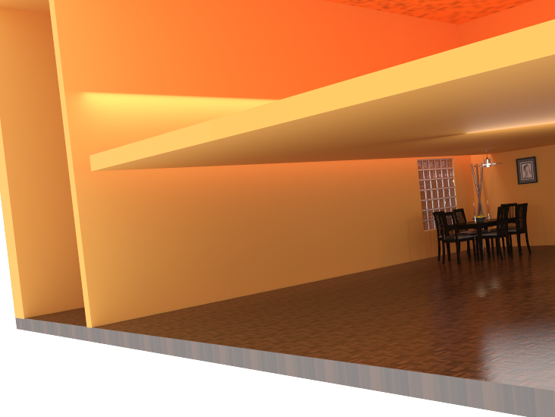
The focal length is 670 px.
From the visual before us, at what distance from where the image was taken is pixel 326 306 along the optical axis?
287 inches

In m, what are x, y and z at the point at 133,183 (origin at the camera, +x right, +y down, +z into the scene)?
(-1.72, -0.30, 7.98)

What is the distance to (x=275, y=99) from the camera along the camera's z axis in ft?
31.5

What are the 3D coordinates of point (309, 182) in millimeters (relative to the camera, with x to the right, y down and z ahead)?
(474, -377, 9943)

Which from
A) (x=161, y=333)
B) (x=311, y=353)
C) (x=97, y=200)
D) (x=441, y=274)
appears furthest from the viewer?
(x=441, y=274)

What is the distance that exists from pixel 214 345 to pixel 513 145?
676cm

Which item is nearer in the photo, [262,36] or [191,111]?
[191,111]

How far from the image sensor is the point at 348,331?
5717 millimetres

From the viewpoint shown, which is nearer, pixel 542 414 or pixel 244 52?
pixel 542 414

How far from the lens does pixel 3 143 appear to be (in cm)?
900

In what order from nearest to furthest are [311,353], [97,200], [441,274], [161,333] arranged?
[311,353] → [161,333] → [97,200] → [441,274]

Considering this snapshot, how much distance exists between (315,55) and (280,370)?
20.4ft

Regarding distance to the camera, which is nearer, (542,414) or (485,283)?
(542,414)

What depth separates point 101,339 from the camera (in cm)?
734

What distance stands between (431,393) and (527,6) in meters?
9.60

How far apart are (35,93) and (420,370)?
7173 millimetres

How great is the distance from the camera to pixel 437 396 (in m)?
4.06

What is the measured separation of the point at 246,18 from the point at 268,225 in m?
2.85

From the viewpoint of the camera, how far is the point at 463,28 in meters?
12.8

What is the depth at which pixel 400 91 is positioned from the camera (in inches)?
162

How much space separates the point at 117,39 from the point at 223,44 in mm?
1578

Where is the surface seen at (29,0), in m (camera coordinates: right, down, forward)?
(-3.28, -2.75, 8.98)

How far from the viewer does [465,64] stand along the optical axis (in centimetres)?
378
